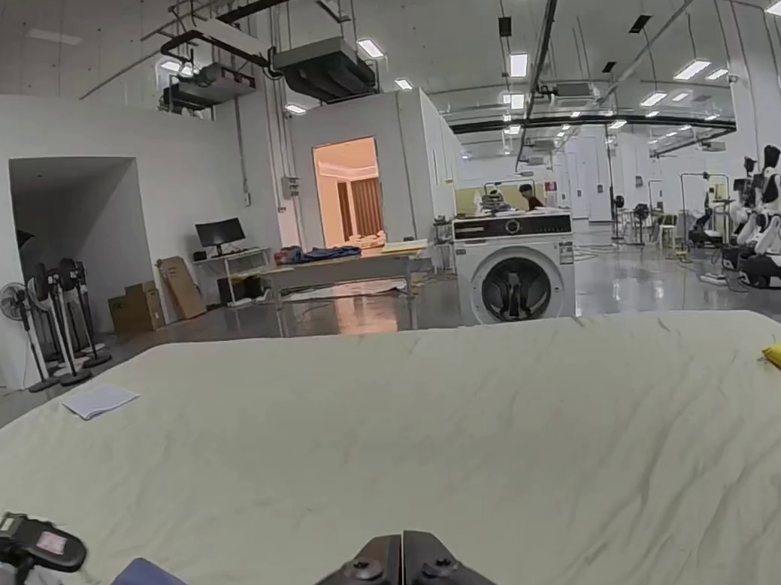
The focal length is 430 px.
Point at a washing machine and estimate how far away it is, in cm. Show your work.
Position in the image: (511, 257)
Endpoints: (456, 271), (572, 261)
Size in pixels = sqrt((572 - 456)**2 + (271 - 261)**2) = 116 px
Physical size ~ 58.0 cm
Distance = focal length * physical size / size in pixels = 430 * 58.0 / 116 = 215.0 cm
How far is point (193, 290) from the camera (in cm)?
542.4
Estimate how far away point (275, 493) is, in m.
0.513
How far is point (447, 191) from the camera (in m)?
7.228
